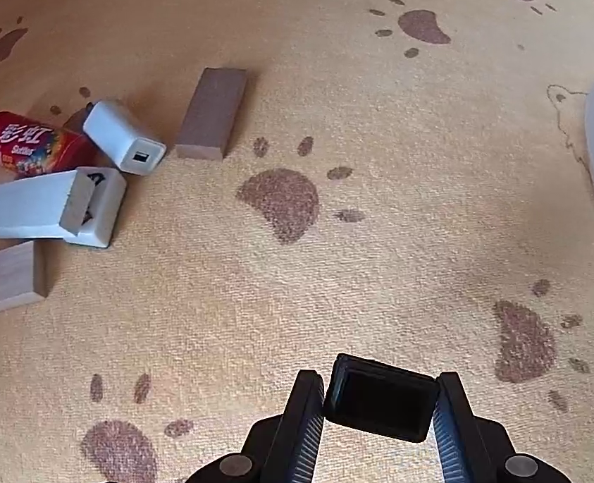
Judge whether the point at <288, 338> lies more than 40 cm away from the camera. Answer yes or no.
Answer: no
Under 40 cm from the camera, the point at <98, 321>? Answer yes or no.
Answer: yes
Is it more than 33 cm from the camera to the point at <45, 375>? Answer yes or no.
Answer: no
How far are the point at <288, 338> and the point at <487, 378> from each other? Round it.
Answer: About 10 cm, straight-line.
Looking at this photo, would you say the point at <153, 216> is nearer to the camera than the point at <487, 378>? Answer yes or no.
Answer: no
